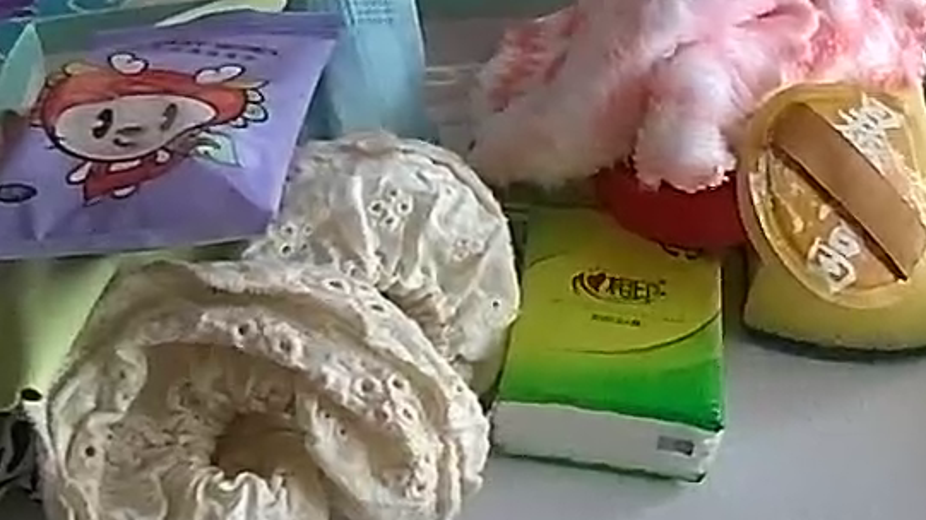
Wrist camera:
### When the purple cartoon packet seen at column 156, row 144 and the green tissue pack are slid together sideways, which edge of the green tissue pack makes contact, left or right?
left

### If my eyes are on the purple cartoon packet seen at column 156, row 144 and I'm where the camera is, should I glance right or left to spot the green tissue pack?
right

